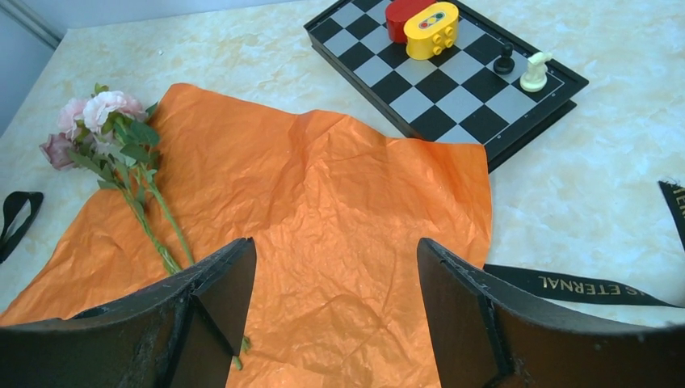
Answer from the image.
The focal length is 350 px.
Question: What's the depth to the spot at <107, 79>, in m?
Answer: 0.62

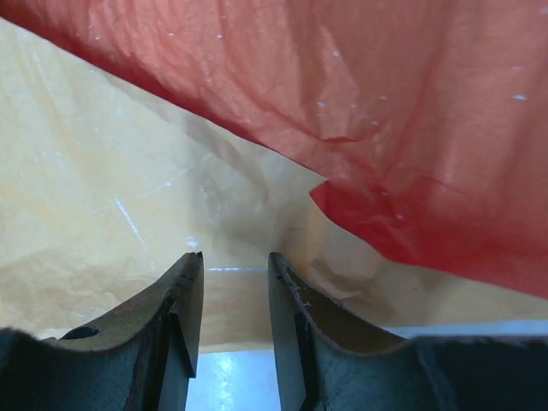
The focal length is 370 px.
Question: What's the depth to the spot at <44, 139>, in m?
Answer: 0.17

